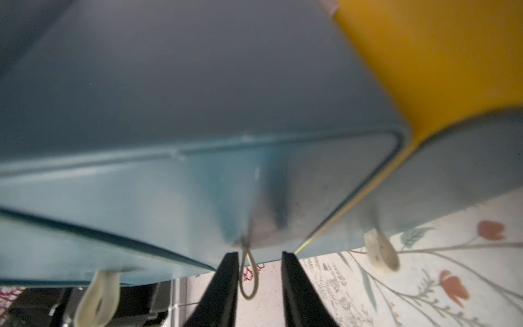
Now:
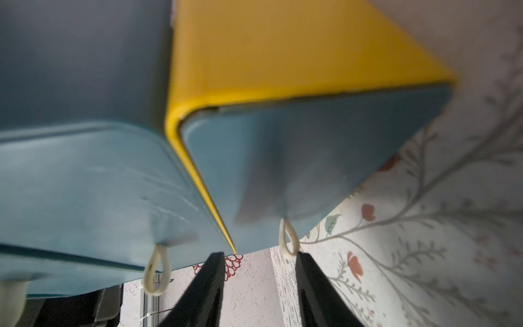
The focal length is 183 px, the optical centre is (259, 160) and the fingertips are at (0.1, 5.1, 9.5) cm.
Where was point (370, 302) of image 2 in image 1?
out of view
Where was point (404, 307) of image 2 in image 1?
out of view
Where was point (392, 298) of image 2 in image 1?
out of view
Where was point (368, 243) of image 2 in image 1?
[485, 265]
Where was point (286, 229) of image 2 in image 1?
[379, 242]
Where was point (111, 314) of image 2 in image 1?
[163, 306]
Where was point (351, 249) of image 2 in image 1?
[448, 268]
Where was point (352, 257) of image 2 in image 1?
[450, 277]
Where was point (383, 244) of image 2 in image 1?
[518, 269]
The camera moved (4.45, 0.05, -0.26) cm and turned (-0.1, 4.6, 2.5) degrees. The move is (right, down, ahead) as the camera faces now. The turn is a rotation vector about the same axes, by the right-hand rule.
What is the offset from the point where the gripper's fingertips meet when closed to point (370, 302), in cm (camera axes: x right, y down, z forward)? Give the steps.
In image 1: out of view, so can't triangulate
Depth ≈ 10.6 cm
Right of the camera ≈ 6.5 cm
Down from the camera ≈ 7.7 cm
Offset = (right, down, depth) - fingertips = (6.5, 7.7, 10.6) - (0.1, 5.1, 9.5) = (6.4, 2.6, 1.1) cm
Between the fingers? no
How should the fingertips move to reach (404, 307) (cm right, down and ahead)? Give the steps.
In image 1: out of view, so can't triangulate
Depth ≈ 8.2 cm
Right of the camera ≈ 6.5 cm
Down from the camera ≈ 6.2 cm
Offset = (right, down, depth) - fingertips = (6.5, 6.2, 8.2) - (0.1, 5.1, 9.5) = (6.4, 1.1, -1.3) cm
Between the fingers? no
